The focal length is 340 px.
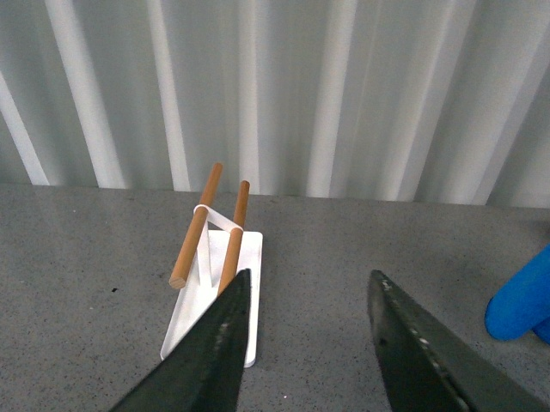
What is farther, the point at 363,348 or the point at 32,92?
the point at 32,92

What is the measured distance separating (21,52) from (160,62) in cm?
24.4

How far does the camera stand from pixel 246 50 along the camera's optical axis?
1.811 ft

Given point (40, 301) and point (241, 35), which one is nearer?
point (40, 301)

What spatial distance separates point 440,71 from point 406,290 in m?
0.365

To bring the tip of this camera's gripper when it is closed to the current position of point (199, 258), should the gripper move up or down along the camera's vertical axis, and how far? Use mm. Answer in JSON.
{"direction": "down", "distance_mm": 40}

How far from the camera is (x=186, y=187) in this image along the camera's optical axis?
70.5 centimetres

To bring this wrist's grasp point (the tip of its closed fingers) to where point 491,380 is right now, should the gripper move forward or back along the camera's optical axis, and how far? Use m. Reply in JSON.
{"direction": "back", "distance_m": 0.041}

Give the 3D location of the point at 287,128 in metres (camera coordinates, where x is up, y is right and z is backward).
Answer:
(0.155, 0.024, -0.643)

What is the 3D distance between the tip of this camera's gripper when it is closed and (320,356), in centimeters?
33.1

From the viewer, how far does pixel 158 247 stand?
54.7 cm

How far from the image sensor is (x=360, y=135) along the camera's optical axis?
648 millimetres

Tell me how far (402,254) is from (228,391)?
0.537 metres

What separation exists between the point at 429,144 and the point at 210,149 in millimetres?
424

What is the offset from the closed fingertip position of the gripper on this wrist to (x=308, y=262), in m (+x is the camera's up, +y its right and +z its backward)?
(-0.058, 0.043, -0.434)

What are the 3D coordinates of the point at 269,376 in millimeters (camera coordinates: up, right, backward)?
(-180, -6, -371)

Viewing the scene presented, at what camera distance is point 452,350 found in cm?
6.7

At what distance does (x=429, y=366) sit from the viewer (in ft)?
0.220

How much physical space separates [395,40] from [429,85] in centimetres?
9.3

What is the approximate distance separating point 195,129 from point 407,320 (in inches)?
24.51

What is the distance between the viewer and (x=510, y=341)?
0.429 meters

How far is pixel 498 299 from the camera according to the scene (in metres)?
0.409

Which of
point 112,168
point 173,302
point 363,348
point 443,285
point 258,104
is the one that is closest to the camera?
point 363,348

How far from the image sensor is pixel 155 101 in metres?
0.622

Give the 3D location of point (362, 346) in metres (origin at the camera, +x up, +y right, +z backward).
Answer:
(-0.162, 0.105, -0.409)

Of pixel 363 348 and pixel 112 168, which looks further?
pixel 112 168

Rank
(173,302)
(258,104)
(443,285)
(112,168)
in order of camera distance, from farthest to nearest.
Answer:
(112,168), (258,104), (443,285), (173,302)
